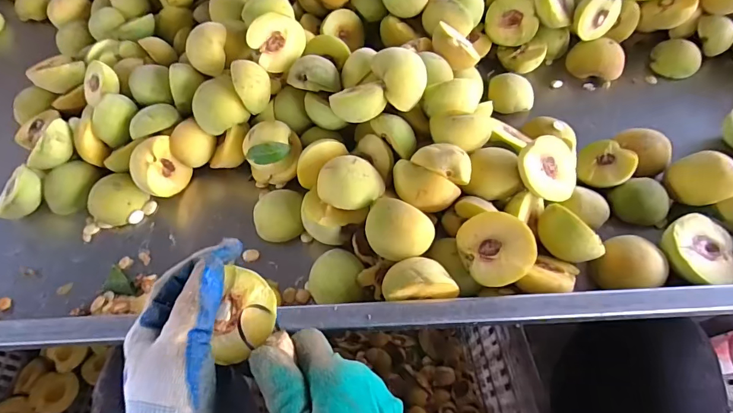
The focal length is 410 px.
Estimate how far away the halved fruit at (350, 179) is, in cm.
40.8
